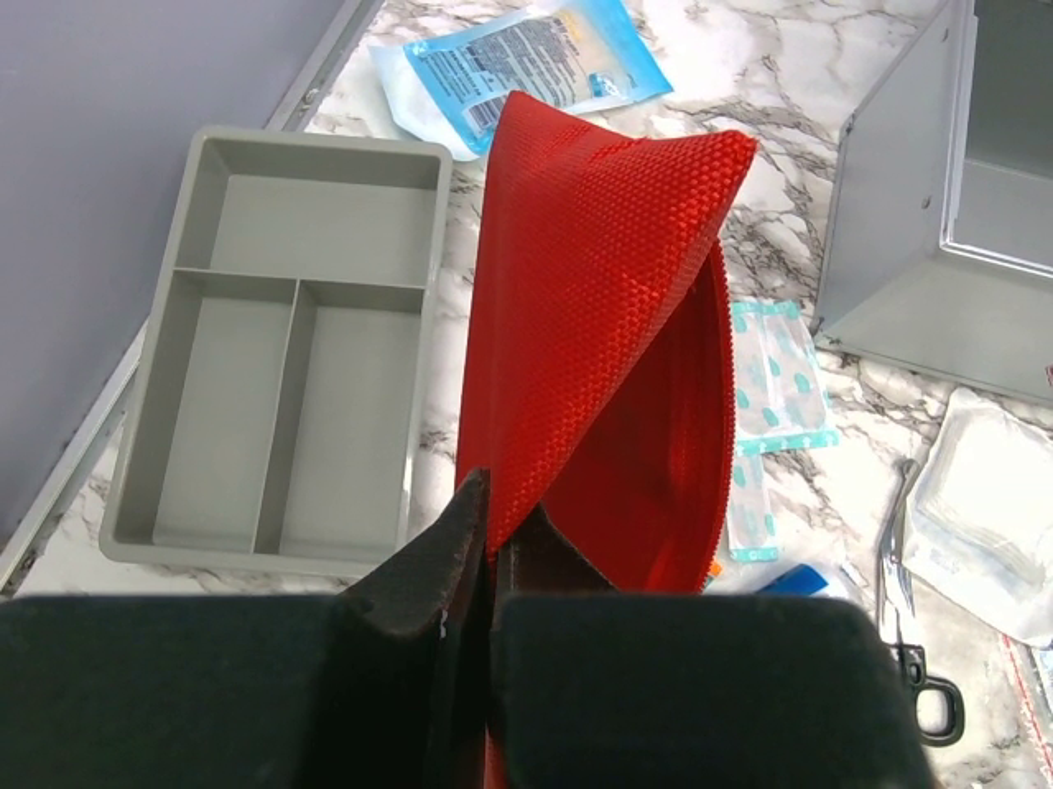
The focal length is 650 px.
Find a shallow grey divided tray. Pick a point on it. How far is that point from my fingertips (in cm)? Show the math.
Where the fingertips would meet: pixel (502, 484), depth ≈ 14.9 cm
Shallow grey divided tray: pixel (272, 434), depth ≈ 31.9 cm
Forward = object depth − fingertip depth = 31.9 − 14.9 = 17.0 cm
Right of the fingertips ≈ -12.2 cm
Down from the fingertips ≈ -0.3 cm
Straight-line distance = √(forward² + right² + down²) = √(17.0² + (-12.2)² + (-0.3)²) = 20.9 cm
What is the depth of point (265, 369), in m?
0.356
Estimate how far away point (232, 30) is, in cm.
37.3
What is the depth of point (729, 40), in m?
0.428
